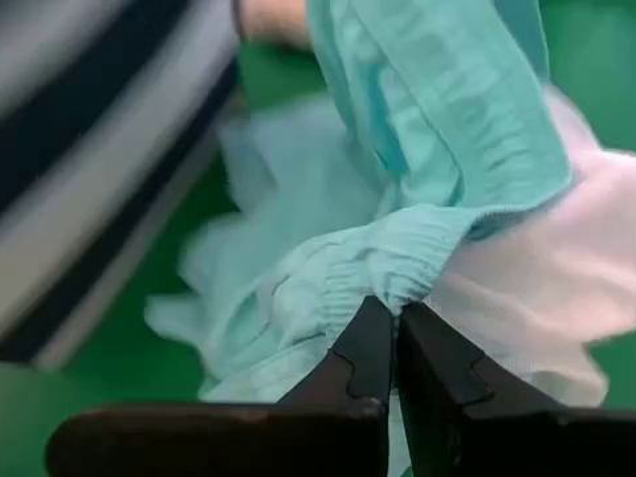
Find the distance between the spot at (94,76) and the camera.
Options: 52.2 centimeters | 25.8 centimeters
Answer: 25.8 centimeters
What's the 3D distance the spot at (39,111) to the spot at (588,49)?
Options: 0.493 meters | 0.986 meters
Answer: 0.493 meters
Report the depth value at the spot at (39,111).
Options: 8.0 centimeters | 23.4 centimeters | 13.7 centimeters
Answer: 23.4 centimeters
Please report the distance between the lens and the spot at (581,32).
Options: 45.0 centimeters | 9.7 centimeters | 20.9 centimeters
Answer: 45.0 centimeters
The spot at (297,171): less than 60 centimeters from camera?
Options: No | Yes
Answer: Yes
